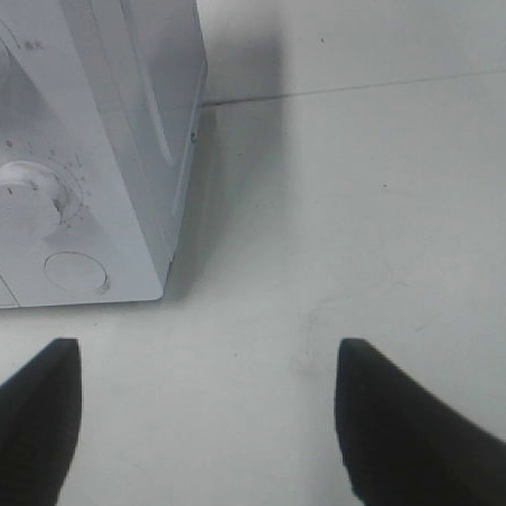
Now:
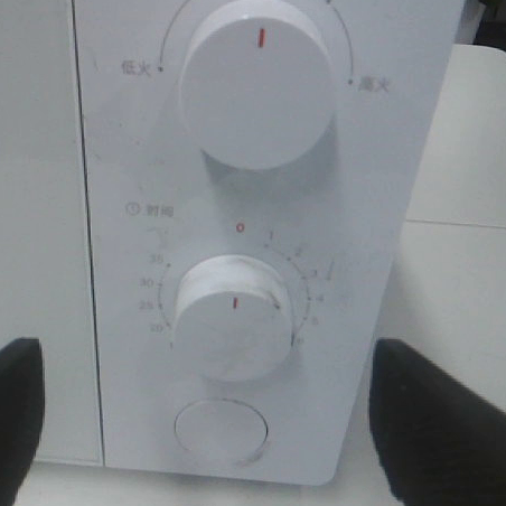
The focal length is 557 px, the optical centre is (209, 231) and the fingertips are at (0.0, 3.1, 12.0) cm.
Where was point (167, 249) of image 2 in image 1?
out of view
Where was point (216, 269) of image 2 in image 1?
[3, 172]
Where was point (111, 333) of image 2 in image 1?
out of view
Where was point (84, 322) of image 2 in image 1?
out of view
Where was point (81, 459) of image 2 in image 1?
[2, 304]
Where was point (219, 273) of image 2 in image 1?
[2, 174]
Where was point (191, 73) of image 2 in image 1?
out of view
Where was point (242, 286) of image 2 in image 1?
[11, 180]
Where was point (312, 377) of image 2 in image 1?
[109, 229]
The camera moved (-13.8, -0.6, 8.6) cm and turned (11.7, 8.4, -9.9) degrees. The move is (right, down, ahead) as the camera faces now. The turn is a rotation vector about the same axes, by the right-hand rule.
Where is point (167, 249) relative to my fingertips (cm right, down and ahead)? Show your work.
Match in image 1: out of view, so can't triangulate
Estimated depth ≈ 17.4 cm
Right of the camera = (x − centre x) × depth ÷ focal length = (167 − 209) × 17.4 ÷ 557 = -1.3 cm
Down from the camera = (y − centre y) × depth ÷ focal length = (249 − 231) × 17.4 ÷ 557 = 0.6 cm
Offset = (right, down, depth) − fingertips = (-1.3, 0.6, 17.4) − (0.0, 3.1, 12.0) = (-1.3, -2.5, 5.4) cm
Between the fingers? no
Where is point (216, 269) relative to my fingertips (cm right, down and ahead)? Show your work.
Match in image 1: (3, 172)
Lens distortion: small
With the camera's turn undone = (3, 172) rotated by (-11.7, -8.4, 9.9) degrees = (-89, 242)
Disparity in x = -89 − 216 = -305 px
Pixels from centre = -89 − 209 = -298 px
Depth = (focal length × move right − pixels from centre × move ahead) ÷ disparity = (557 × (-13.8) − (-298) × 8.6) ÷ (-305) = (-7686.6 − (-2562.8)) ÷ (-305) = -5123.8 ÷ (-305) = 16.8 cm
Right of the camera = (x − centre x) × depth ÷ focal length = (216 − 209) × 16.8 ÷ 557 = 0.2 cm
Down from the camera = (y − centre y) × depth ÷ focal length = (269 − 231) × 16.8 ÷ 557 = 1.1 cm
Offset = (right, down, depth) − fingertips = (0.2, 1.1, 16.8) − (0.0, 3.1, 12.0) = (0.2, -2.0, 4.8) cm
Between the fingers? no
